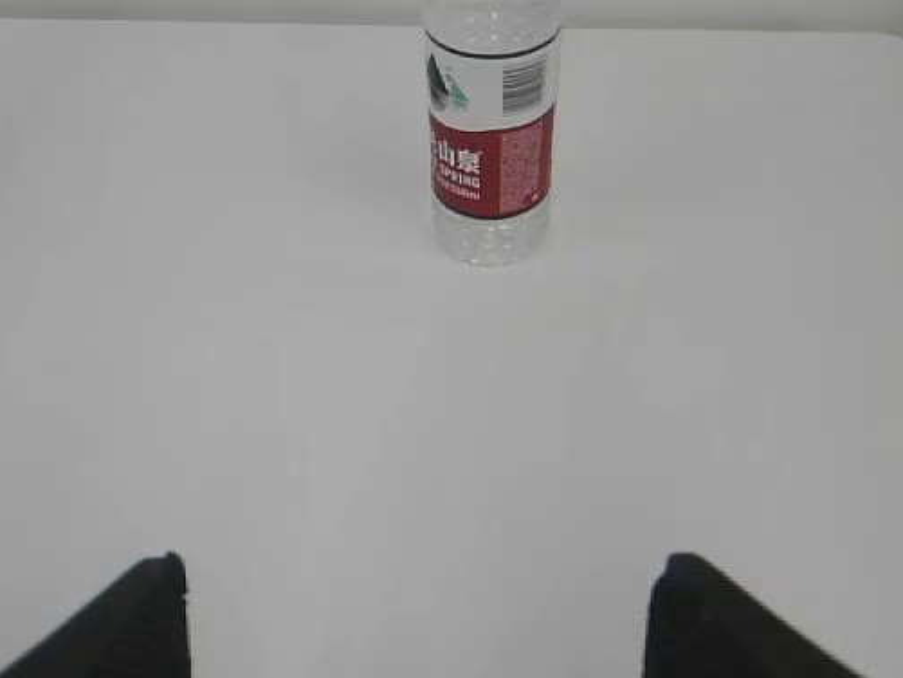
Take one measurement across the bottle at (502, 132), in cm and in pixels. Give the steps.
Real size ≈ 5.7 cm
Endpoints: (431, 132), (552, 132)
Size in the image = 552 − 431 = 121 px
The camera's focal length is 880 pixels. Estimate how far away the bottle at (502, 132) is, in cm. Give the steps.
Depth = focal length × real size / size in the image = 880 × 5.7 / 121 = 41.5 cm
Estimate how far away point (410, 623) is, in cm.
34.9
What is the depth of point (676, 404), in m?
0.409
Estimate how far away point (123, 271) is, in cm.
48.4
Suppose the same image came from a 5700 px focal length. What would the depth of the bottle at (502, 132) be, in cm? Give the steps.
Depth = focal length × real size / size in the image = 5700 × 5.7 / 121 = 268.5 cm
